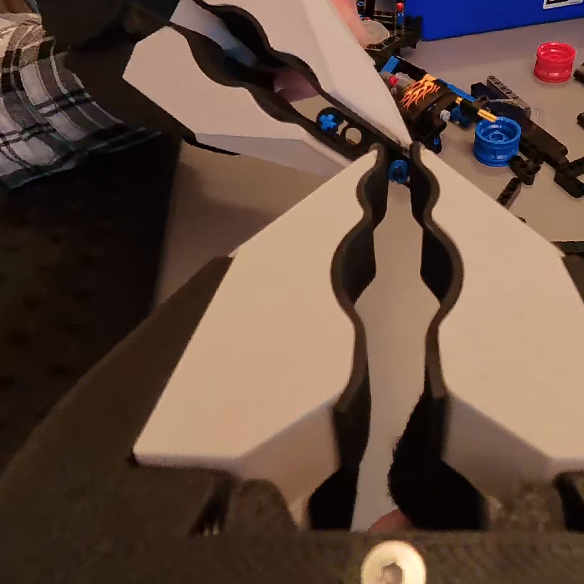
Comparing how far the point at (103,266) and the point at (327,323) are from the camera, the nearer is the point at (327,323).
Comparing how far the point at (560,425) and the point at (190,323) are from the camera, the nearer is the point at (560,425).
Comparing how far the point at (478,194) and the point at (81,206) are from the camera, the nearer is the point at (478,194).
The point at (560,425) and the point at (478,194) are 5.5 cm apart.
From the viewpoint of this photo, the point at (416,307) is 28.1 cm away.
